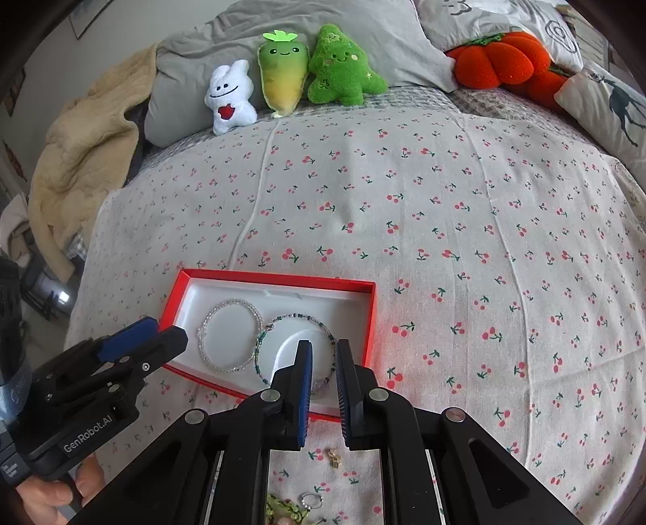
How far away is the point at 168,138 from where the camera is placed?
550 millimetres

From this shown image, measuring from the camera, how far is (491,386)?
150mm

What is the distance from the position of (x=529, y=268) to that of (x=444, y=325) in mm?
119

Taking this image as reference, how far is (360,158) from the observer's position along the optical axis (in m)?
0.278

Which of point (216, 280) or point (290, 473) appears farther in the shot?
point (216, 280)

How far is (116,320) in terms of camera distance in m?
0.273

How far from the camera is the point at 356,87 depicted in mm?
377

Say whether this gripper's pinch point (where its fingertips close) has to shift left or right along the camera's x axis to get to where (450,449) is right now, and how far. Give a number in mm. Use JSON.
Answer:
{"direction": "right", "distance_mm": 34}

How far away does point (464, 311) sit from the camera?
18.5 centimetres

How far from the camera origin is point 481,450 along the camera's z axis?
0.048m

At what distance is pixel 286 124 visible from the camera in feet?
1.137

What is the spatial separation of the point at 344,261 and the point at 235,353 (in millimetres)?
124

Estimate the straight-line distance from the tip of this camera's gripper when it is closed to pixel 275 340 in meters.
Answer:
0.063

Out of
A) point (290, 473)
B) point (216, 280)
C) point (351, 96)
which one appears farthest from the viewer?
point (351, 96)

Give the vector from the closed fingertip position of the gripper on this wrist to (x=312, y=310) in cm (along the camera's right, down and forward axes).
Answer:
(-1.0, -1.7, 5.3)

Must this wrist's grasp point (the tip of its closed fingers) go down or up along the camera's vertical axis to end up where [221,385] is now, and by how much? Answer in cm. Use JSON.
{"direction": "down", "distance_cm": 3.9}

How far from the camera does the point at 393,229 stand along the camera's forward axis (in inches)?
9.62

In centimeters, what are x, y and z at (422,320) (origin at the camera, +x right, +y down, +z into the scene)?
(8.1, 3.0, 19.4)

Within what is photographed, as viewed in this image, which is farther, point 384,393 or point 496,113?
point 496,113

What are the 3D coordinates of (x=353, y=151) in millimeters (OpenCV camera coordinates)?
(37, -167, 282)

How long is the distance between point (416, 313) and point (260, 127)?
38.7cm

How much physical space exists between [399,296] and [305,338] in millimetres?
88

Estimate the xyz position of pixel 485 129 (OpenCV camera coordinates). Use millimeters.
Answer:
(246, -236, 268)

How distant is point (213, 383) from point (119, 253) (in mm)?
427

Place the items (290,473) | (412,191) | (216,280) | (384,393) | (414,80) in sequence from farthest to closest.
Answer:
(414,80) > (412,191) > (216,280) > (290,473) > (384,393)

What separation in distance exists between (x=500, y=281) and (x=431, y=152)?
0.184 m
